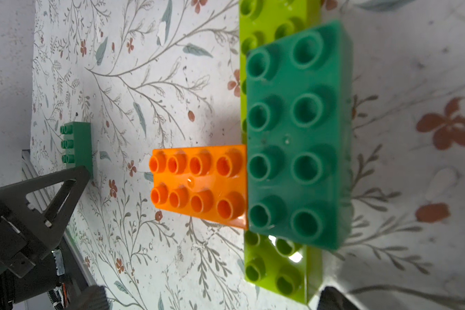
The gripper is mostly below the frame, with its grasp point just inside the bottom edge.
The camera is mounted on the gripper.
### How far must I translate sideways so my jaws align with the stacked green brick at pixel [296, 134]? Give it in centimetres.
Around 2.6 cm to the right.

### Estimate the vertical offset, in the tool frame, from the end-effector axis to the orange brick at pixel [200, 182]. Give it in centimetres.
It's 3.5 cm up in the gripper's frame.

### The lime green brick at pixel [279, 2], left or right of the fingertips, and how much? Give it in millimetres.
That's 26 mm to the right.

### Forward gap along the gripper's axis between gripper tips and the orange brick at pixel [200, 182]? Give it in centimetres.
Estimated 3.1 cm.

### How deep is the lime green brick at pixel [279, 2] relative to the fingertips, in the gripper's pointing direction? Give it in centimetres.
4.9 cm.

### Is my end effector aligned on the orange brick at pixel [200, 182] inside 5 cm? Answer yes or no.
Yes

